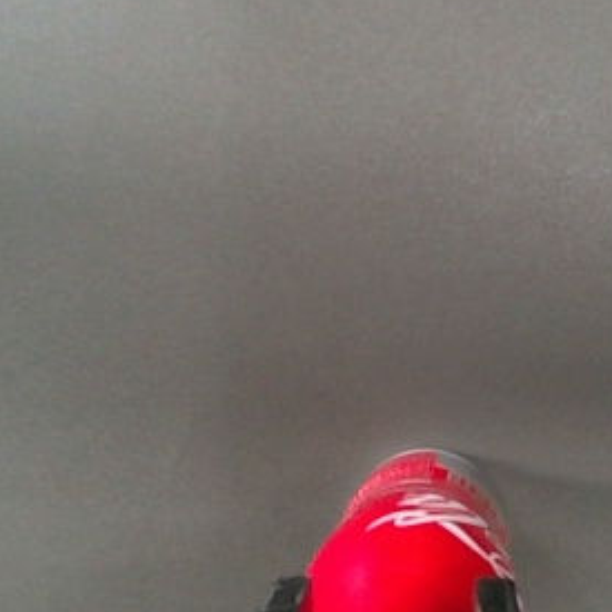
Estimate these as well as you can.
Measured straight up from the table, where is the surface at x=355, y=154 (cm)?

around 0.0 centimeters

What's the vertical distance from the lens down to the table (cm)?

around 29.6 centimeters

